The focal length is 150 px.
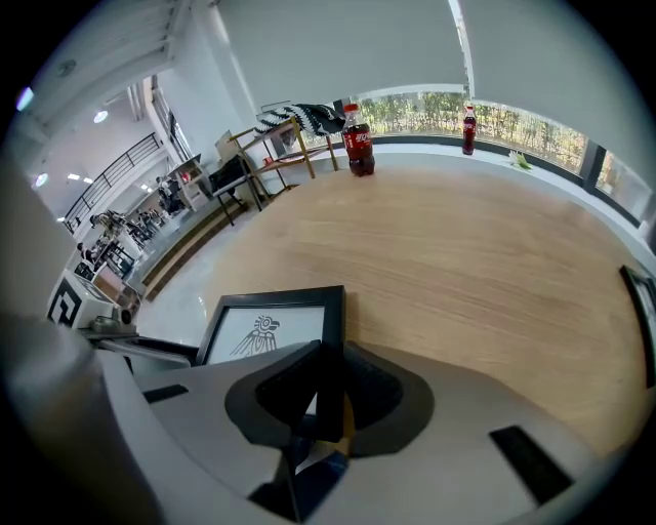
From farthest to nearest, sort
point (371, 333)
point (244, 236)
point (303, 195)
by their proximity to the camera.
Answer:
point (303, 195) → point (244, 236) → point (371, 333)

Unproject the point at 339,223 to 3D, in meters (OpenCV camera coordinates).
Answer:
(0.010, -0.062, 0.232)

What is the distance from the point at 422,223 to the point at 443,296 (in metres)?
0.112

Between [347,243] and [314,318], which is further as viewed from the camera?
[347,243]

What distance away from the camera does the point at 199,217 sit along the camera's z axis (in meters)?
1.829

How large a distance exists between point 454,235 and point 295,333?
0.678ft

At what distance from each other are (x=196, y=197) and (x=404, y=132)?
3.241m

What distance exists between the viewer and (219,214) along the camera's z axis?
6.220ft

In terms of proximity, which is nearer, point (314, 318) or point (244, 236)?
point (314, 318)

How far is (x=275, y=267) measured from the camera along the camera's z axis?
20.1 cm

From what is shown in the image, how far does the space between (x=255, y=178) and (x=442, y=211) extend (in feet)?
6.559

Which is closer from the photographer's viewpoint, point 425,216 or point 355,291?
point 355,291

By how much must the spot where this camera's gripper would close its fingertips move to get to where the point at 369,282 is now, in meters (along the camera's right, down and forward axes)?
(0.042, -0.034, 0.042)

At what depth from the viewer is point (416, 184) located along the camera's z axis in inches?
10.59

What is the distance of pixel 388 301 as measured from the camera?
0.129m

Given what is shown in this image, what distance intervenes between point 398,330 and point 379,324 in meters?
0.016

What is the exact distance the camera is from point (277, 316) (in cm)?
12.9

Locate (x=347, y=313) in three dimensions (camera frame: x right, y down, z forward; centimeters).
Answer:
(1.3, 4.4, 13.2)

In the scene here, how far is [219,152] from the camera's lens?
5.392 feet

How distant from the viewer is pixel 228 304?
14.3 cm

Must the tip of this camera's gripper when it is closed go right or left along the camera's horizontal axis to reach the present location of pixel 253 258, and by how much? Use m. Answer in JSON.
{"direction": "left", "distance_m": 0.120}

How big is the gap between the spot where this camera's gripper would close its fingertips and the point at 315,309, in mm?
25

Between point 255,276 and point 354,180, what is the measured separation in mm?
304

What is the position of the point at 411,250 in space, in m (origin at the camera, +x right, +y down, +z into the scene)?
(0.087, -0.014, 0.161)

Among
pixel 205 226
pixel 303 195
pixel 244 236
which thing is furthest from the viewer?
pixel 205 226

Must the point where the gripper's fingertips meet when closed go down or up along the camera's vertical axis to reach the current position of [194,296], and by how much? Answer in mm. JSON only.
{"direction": "down", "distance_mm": 239}

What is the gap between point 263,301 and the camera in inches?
5.38
